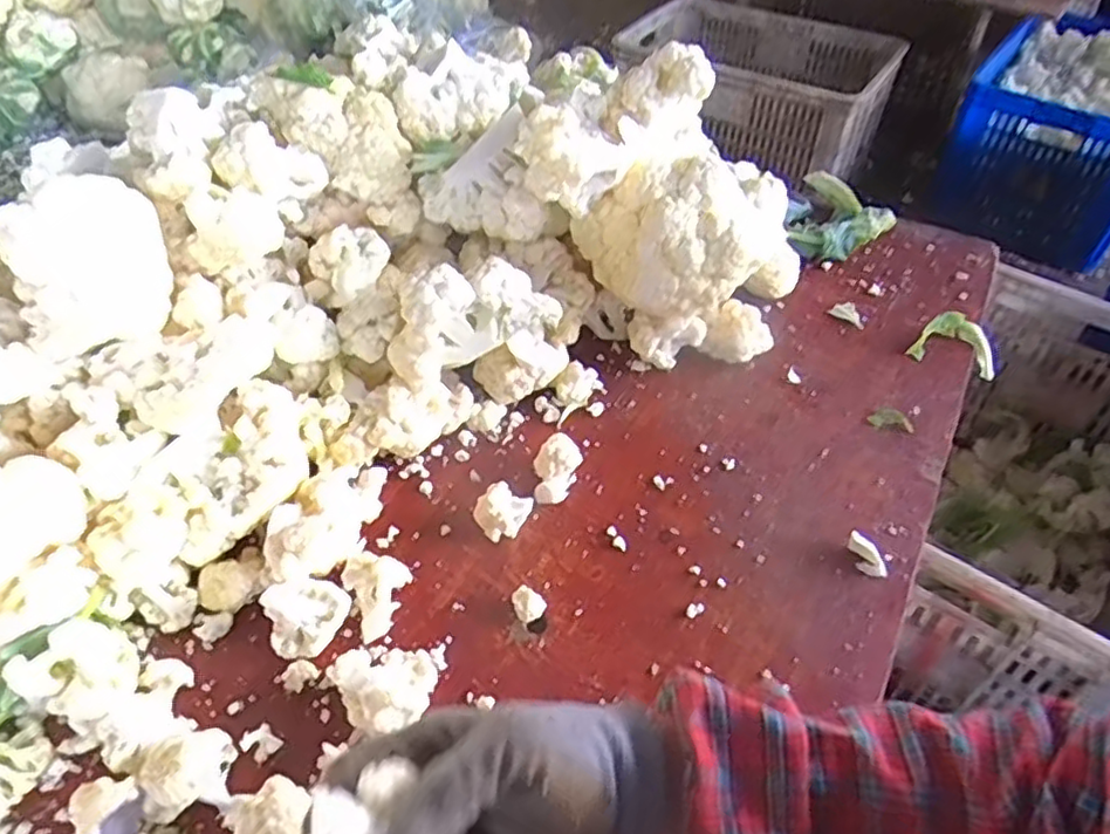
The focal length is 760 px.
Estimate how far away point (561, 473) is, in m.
0.621
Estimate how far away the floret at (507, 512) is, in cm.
60.3
